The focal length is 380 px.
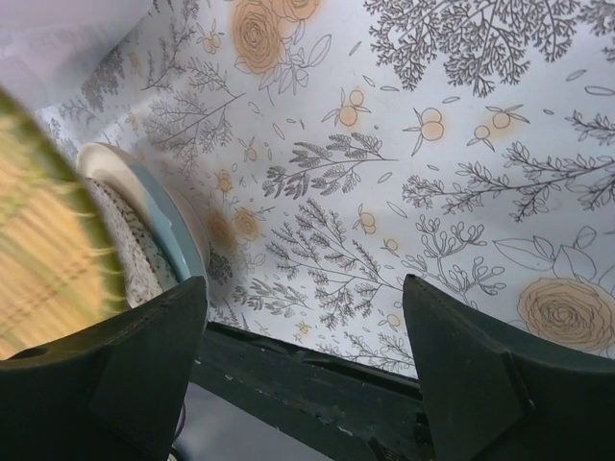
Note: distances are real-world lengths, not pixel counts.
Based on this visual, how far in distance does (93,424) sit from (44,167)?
67 millimetres

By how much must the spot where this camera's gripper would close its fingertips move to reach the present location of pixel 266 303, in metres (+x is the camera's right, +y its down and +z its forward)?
(-0.035, 0.042, 0.187)

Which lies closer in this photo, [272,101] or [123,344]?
[123,344]

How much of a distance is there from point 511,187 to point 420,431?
0.636 feet

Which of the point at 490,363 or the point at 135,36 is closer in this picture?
the point at 490,363

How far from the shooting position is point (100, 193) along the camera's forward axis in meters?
0.327

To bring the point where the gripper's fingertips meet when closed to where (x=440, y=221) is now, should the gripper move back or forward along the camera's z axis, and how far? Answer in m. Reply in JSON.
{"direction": "forward", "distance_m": 0.042}

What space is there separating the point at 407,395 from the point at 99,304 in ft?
0.723

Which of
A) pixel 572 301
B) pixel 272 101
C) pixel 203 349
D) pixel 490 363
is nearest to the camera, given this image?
pixel 490 363

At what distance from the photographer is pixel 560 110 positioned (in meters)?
0.140

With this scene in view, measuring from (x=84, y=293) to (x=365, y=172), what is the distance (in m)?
0.146

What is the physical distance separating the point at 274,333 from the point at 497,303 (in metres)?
0.212

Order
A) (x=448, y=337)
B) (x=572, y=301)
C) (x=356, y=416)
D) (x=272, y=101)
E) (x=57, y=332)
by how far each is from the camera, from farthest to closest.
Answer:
(x=356, y=416) > (x=272, y=101) > (x=572, y=301) > (x=57, y=332) > (x=448, y=337)

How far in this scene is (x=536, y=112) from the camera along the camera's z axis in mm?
145

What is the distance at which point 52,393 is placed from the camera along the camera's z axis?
59 mm

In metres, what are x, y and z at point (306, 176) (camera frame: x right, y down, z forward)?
(-0.001, -0.037, 0.240)

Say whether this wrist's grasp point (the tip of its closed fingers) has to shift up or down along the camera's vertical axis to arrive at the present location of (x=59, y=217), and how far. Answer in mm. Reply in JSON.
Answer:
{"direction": "up", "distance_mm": 24}

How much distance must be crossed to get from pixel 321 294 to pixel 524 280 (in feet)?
0.459

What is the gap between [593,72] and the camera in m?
0.130

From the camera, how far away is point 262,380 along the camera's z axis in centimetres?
41.0

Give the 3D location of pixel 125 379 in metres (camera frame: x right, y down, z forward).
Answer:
(-0.040, 0.032, 0.083)

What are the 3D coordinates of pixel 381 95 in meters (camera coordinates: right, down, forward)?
(0.036, -0.068, 0.184)

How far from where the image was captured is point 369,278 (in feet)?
0.788

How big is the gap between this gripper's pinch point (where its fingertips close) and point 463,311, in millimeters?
64

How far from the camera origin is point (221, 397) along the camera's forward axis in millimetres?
518

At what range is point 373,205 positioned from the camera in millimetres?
215
